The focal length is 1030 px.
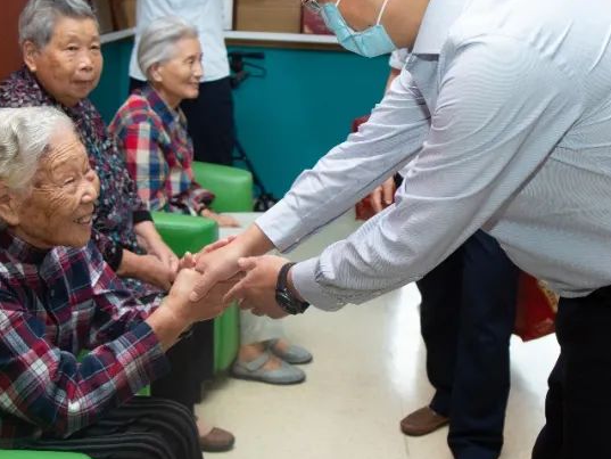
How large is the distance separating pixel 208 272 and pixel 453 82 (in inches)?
30.8

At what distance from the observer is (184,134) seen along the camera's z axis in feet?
10.9

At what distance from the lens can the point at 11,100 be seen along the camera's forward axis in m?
2.62

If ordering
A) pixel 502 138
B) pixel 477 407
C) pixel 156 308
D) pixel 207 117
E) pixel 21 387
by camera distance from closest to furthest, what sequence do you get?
1. pixel 502 138
2. pixel 21 387
3. pixel 156 308
4. pixel 477 407
5. pixel 207 117

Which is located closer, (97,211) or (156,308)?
(156,308)

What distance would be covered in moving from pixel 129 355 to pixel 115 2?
357cm

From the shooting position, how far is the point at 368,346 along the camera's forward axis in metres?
3.69

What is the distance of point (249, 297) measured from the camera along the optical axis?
1.83 m

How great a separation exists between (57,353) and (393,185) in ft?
4.62

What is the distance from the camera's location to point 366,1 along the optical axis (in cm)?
143

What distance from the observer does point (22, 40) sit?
107 inches

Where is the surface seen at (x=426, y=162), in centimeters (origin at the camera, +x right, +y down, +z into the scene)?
(16, -9, 138)

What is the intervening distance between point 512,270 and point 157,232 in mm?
995

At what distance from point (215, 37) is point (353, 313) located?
1362 millimetres

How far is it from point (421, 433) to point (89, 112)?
1.30 m

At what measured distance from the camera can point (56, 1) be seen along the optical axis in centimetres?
274

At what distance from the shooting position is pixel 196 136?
441 cm

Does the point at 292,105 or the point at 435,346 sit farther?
the point at 292,105

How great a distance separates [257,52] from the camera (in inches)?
219

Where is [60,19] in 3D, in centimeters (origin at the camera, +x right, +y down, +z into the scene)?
(-63, -54, 270)

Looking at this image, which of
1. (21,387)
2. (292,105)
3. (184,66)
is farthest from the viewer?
(292,105)

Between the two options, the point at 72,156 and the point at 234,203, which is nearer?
the point at 72,156

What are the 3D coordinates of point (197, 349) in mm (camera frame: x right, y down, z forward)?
(-296, 330, 2894)
